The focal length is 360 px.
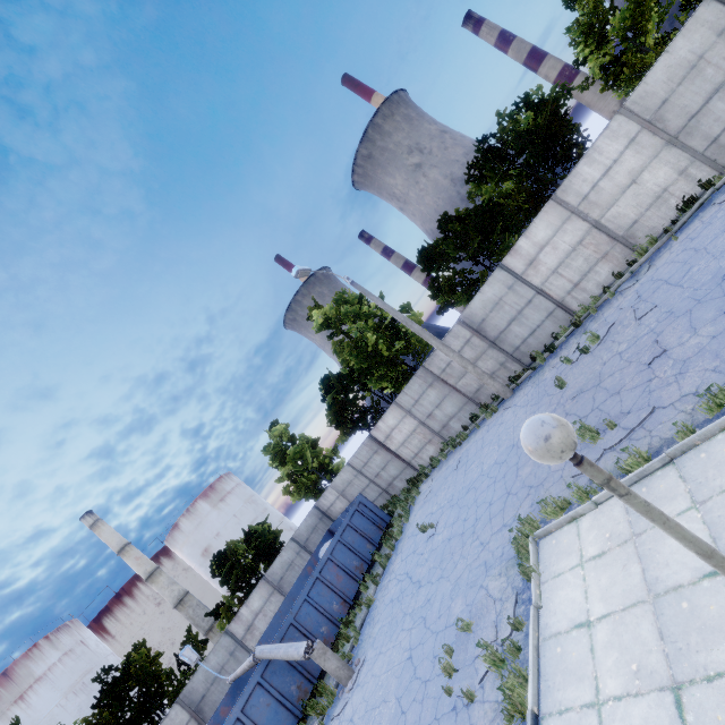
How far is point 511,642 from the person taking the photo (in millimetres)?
6023

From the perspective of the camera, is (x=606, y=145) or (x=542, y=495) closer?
(x=542, y=495)

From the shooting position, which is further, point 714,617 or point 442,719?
point 442,719

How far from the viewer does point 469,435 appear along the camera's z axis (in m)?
17.2

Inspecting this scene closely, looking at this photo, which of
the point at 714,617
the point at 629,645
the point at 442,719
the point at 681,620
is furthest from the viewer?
the point at 442,719

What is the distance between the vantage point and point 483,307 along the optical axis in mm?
15711

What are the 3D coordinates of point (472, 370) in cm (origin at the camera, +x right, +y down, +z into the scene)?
(474, 36, 1557)

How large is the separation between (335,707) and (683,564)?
35.7ft

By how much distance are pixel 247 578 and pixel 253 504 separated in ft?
110

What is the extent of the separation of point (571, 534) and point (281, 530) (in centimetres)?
2367

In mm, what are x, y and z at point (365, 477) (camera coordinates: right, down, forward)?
(176, 7142, 22516)

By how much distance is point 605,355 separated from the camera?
10.3m

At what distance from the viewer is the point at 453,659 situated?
7277mm

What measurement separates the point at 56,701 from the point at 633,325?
53.0 meters

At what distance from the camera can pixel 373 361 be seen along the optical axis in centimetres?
1894

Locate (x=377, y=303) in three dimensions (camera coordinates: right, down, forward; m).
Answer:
(0.68, -2.66, 16.20)

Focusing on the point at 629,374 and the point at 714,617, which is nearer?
the point at 714,617

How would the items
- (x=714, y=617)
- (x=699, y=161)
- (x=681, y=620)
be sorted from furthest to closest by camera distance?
1. (x=699, y=161)
2. (x=681, y=620)
3. (x=714, y=617)

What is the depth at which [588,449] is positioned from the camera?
801cm

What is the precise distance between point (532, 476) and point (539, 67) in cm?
9792

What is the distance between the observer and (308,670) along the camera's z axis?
42.8 feet

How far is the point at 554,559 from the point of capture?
6.74 m

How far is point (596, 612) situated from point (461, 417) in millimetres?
13146
